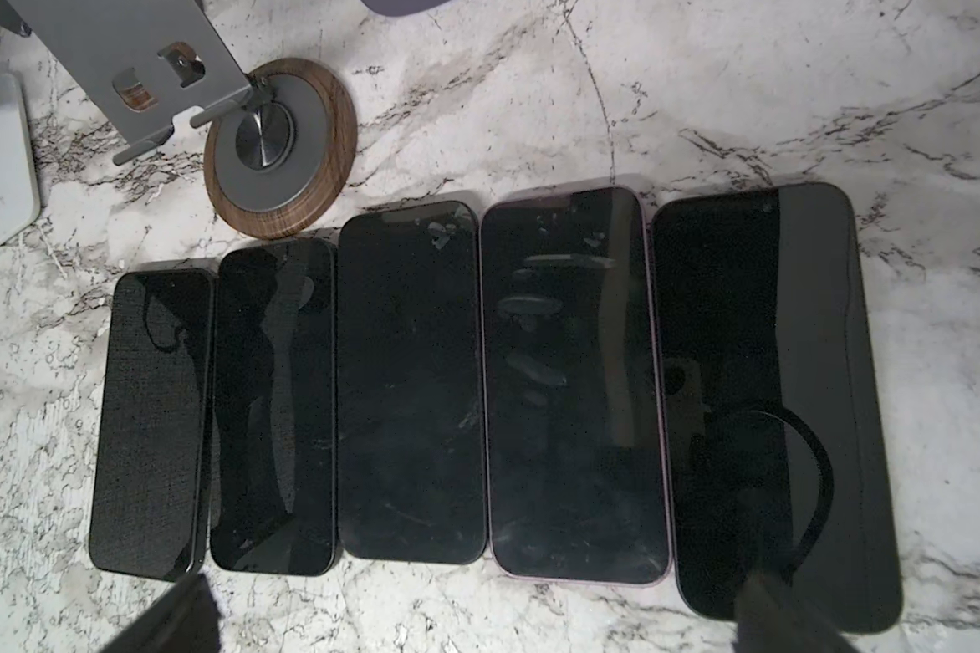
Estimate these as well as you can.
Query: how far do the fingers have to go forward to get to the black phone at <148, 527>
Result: about 14.3 cm
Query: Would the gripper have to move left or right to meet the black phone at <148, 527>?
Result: left
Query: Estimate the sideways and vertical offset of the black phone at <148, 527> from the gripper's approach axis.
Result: 16.1 cm to the left, 14.2 cm down
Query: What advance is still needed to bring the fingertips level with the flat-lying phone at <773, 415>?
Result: about 10.0 cm
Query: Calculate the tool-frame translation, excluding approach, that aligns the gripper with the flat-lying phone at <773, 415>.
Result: 11.1 cm to the right, 4.3 cm down
